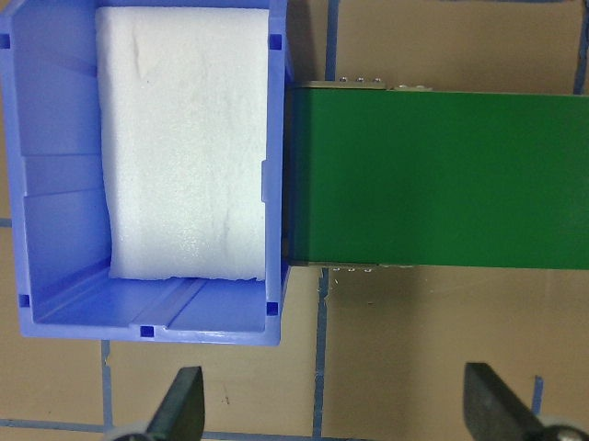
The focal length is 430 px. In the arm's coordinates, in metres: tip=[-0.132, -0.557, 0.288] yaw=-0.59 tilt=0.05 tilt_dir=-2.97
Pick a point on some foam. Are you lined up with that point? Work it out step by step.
Foam: pixel (182, 71)
Where the gripper would land: (321, 253)
Gap right in the image ~ -0.127 m
Gap up in the image ~ 0.163 m
Image right, in the arm's axes = (cos(yaw), sin(yaw)) = (cos(-0.59), sin(-0.59)) = (0.831, -0.556)
Image up, in the arm's axes = (-sin(yaw), cos(yaw)) = (0.556, 0.831)
Move = gap right * image right + gap up * image up = -0.127 * (0.831, -0.556) + 0.163 * (0.556, 0.831) = (-0.015, 0.206) m
Goal = tip + move = (-0.132, -0.557) + (-0.015, 0.206) = (-0.147, -0.351) m
Length of the move = sqrt((-0.015)**2 + 0.206**2) = 0.207 m
Lined up (within 0.02 m)? 0.207 >= 0.02, so no
